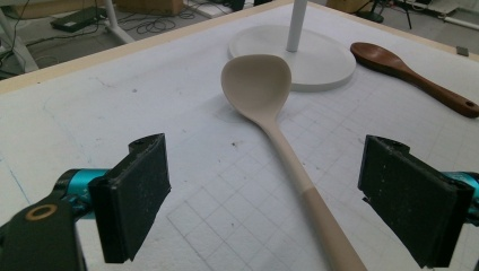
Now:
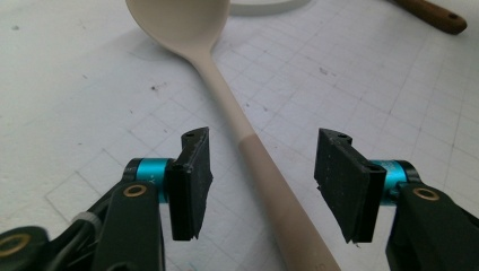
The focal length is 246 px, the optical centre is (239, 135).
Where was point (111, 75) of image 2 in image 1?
[202, 131]
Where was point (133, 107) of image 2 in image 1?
[220, 157]
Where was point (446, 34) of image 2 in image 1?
[465, 117]
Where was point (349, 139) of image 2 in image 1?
on the gripper
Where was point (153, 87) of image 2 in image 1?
[233, 143]
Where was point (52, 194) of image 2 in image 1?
[170, 215]
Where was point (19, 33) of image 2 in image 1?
[137, 94]
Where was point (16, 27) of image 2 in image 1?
[134, 90]
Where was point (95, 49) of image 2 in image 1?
[189, 110]
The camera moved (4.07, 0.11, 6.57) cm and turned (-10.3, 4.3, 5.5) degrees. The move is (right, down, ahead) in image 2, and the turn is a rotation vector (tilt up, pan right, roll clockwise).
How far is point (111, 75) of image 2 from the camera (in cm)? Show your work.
Match in image 1: (202, 131)
Lens distortion: small
Corrected for the turn = (202, 131) rotated by (10.3, -4.3, -5.5) degrees = (180, 90)
Disparity in x = 180 - 111 = 69 px
Pixels from centre = 180 - 239 = -59 px
Depth = (focal length · move right - pixels from centre · move ahead) / disparity = (246 · 4.07 - (-59) · 6.57) / 69 = (1001.22 - (-387.63)) / 69 = 1388.85 / 69 = 20.1 cm
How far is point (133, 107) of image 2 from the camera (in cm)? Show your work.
Match in image 1: (220, 157)
Lens distortion: small
Corrected for the turn = (220, 157) rotated by (10.3, -4.3, -5.5) degrees = (201, 115)
Disparity in x = 201 - 133 = 68 px
Pixels from centre = 201 - 239 = -38 px
Depth = (focal length · move right - pixels from centre · move ahead) / disparity = (246 · 4.07 - (-38) · 6.57) / 68 = (1001.22 - (-249.66)) / 68 = 1250.88 / 68 = 18.4 cm
